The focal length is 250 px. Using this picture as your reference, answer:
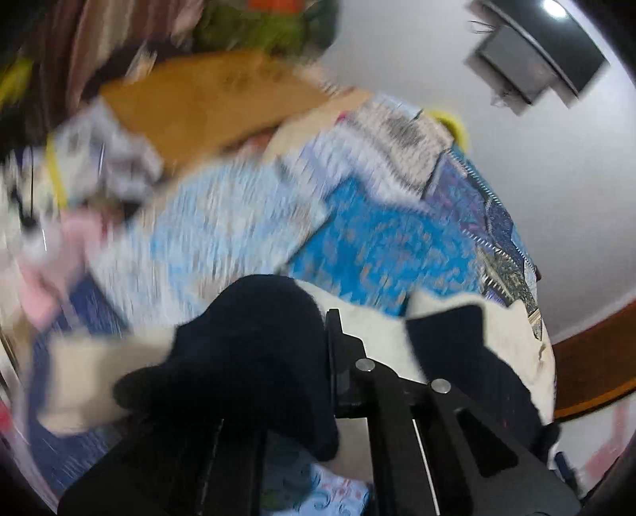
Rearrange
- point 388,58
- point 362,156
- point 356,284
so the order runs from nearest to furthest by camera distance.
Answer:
point 356,284 < point 362,156 < point 388,58

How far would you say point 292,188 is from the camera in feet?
0.870

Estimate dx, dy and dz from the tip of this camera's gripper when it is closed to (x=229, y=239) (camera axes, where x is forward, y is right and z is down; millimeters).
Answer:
(63, -74, -49)

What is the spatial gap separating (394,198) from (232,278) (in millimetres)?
336

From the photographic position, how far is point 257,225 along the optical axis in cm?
21.2

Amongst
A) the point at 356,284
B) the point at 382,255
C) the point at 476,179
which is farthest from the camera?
the point at 476,179

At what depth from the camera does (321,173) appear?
34.0 centimetres

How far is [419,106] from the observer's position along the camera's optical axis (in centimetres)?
110.9

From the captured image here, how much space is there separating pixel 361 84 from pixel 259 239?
142.3 centimetres

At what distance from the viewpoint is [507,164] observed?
1027 millimetres

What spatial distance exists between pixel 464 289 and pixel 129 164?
43.3cm

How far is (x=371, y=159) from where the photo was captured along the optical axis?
40.4 cm

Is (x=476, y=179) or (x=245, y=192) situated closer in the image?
(x=245, y=192)

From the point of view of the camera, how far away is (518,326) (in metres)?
0.236

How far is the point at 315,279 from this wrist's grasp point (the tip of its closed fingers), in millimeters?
84

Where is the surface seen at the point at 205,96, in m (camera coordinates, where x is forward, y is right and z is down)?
(0.349, -0.211, -0.299)

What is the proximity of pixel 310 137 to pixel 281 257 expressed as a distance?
21.9 cm

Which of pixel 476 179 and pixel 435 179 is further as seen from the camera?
pixel 476 179

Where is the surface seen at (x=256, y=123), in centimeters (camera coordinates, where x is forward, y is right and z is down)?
(36.6, -10.6, -22.9)

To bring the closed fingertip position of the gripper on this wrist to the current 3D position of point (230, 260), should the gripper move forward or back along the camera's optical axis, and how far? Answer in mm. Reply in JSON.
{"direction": "forward", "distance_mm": 59}

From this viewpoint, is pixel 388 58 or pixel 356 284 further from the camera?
pixel 388 58

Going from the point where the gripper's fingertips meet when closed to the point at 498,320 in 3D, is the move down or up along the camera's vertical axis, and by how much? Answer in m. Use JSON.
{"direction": "down", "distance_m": 0.042}

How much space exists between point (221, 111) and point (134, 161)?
193 millimetres

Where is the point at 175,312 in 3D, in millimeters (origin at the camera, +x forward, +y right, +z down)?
(153, -105, 42)

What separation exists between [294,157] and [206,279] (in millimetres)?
207

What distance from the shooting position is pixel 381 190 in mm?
414

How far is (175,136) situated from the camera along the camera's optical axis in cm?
28.2
